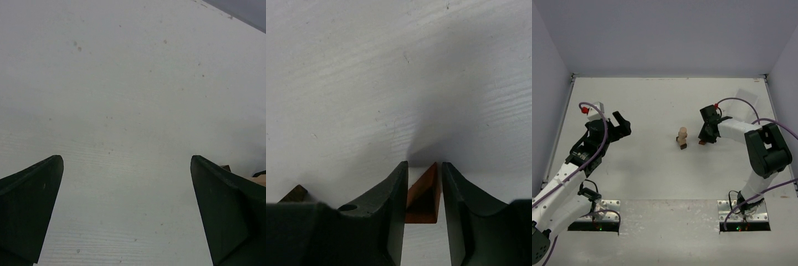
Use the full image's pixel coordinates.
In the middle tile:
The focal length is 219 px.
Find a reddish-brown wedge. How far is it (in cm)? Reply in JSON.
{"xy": [427, 193], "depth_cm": 12.7}
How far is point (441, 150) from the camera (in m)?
0.142
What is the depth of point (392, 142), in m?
0.145
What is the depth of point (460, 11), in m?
0.108
